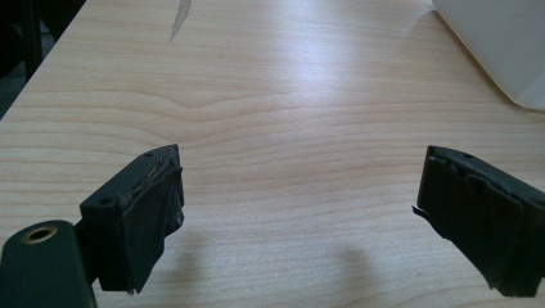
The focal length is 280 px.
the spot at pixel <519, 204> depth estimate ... 0.061 m
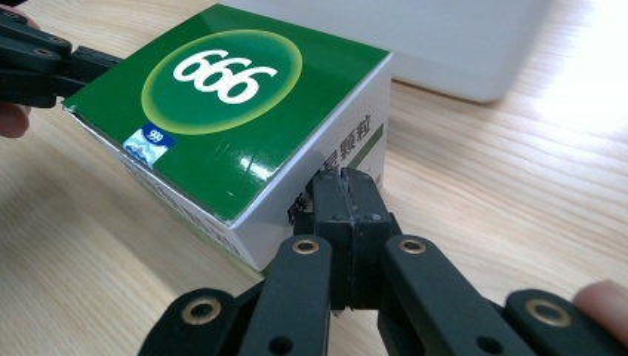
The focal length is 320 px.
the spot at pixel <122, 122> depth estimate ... 0.086 m
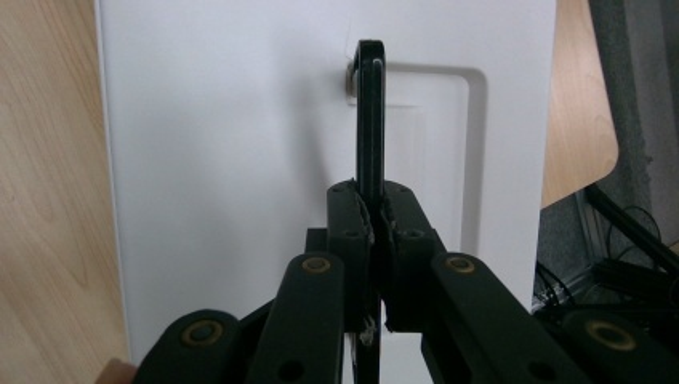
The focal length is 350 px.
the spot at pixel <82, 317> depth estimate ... 0.231 m
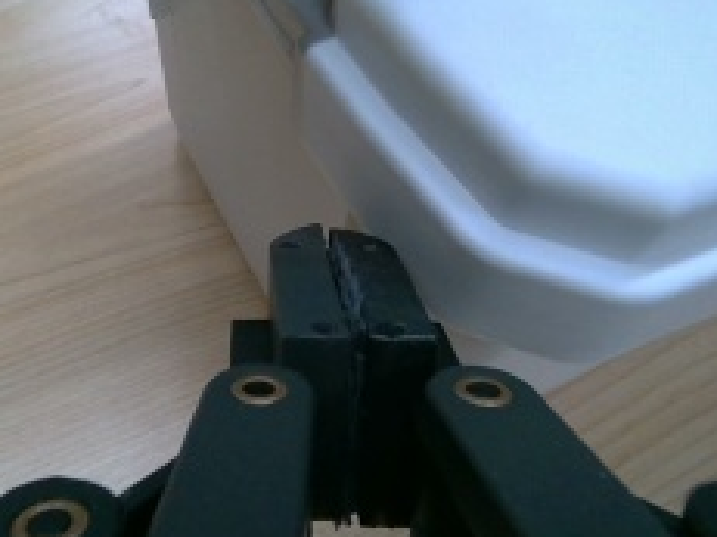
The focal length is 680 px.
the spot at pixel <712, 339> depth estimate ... 0.247 m
